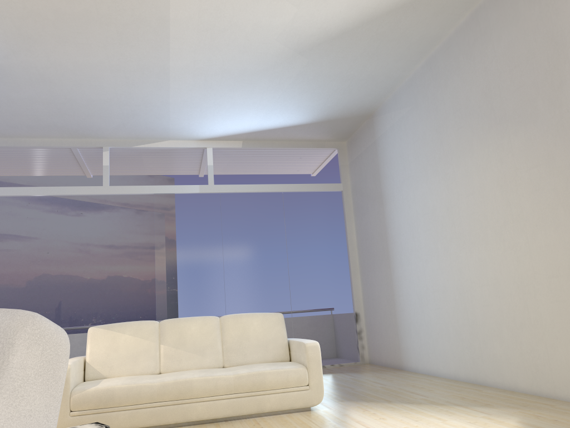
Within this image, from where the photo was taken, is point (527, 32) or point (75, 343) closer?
point (527, 32)

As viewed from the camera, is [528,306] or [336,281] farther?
[336,281]

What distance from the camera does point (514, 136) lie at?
14.1 ft

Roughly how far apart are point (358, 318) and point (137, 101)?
4509 mm

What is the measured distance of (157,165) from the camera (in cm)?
852

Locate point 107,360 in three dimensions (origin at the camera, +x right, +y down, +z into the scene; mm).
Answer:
(-1582, 1304, 4405)

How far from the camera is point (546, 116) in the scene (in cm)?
392

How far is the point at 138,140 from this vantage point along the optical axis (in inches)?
296

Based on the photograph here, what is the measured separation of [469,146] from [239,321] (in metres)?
2.86

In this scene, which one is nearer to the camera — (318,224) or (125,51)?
(125,51)

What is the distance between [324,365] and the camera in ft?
24.4

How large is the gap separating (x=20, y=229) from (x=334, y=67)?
8624mm

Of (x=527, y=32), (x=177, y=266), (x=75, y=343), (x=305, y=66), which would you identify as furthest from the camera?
(x=75, y=343)

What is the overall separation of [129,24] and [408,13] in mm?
2676

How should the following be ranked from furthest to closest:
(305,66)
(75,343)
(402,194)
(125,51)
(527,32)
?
(75,343) → (402,194) → (305,66) → (125,51) → (527,32)

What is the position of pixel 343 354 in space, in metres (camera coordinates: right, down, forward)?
(0.90, 2.14, 7.55)

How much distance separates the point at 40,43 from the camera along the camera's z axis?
4832 millimetres

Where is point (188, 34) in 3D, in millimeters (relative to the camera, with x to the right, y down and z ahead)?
(-947, -1770, 4868)

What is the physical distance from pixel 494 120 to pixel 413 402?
262cm

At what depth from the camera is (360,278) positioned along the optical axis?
7.80 m

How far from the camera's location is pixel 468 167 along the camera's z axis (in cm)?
495

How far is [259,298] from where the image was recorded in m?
7.44

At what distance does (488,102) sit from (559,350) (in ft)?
7.39
